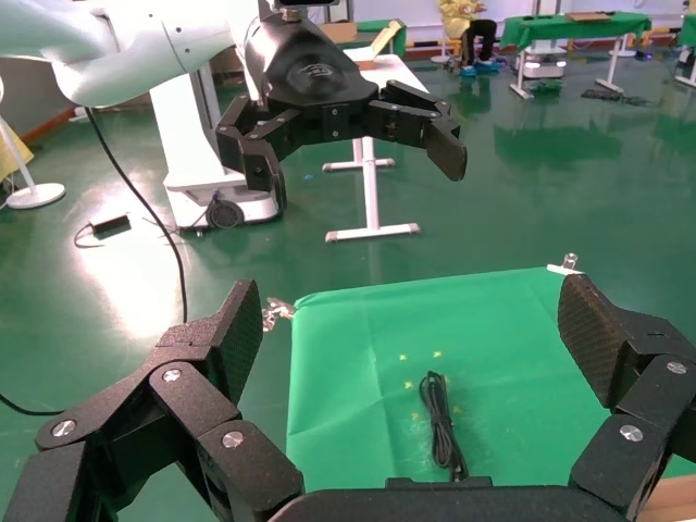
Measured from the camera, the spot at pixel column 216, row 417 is 0.09 meters away.
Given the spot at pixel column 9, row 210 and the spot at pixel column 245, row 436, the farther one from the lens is the spot at pixel column 9, row 210.
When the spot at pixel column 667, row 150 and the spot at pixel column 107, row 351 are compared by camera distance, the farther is the spot at pixel column 667, row 150.
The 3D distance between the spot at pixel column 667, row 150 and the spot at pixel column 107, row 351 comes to 2.81 meters.
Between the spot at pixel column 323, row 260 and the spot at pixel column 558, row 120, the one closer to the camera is the spot at pixel column 323, row 260.
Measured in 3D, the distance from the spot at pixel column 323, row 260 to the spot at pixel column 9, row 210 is 1.69 meters.
